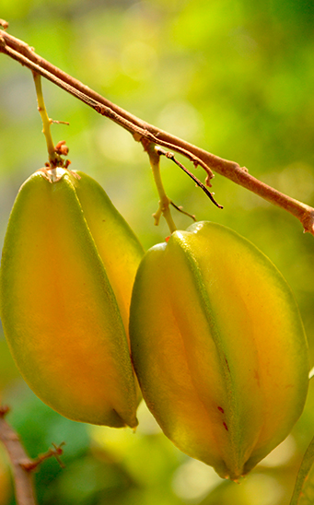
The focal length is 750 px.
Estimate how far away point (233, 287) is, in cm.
27.4
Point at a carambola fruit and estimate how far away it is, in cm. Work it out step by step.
Location: (218, 347)
Opposite edges: (191, 228), (246, 473)
Apparent span = sqrt((246 - 191)**2 + (473 - 228)**2) = 251 px
Physical span ~ 9.1 cm
Distance from the camera = focal length * physical span / apparent span = 750 * 9.1 / 251 = 27.2 cm
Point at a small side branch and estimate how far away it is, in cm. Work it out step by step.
Location: (189, 174)
Opposite edges: (157, 147), (223, 207)
Apparent span = sqrt((223 - 157)**2 + (207 - 147)**2) = 89 px
Physical span ~ 3.0 cm
Distance from the camera = focal length * physical span / apparent span = 750 * 3.0 / 89 = 25.3 cm
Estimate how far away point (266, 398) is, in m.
0.275
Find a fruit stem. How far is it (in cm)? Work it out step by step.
Location: (45, 122)
Opposite edges: (35, 72), (54, 166)
Apparent span = sqrt((54 - 35)**2 + (166 - 72)**2) = 96 px
Physical span ~ 3.7 cm
Distance from the camera = focal length * physical span / apparent span = 750 * 3.7 / 96 = 28.9 cm
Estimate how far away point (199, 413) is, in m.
0.274
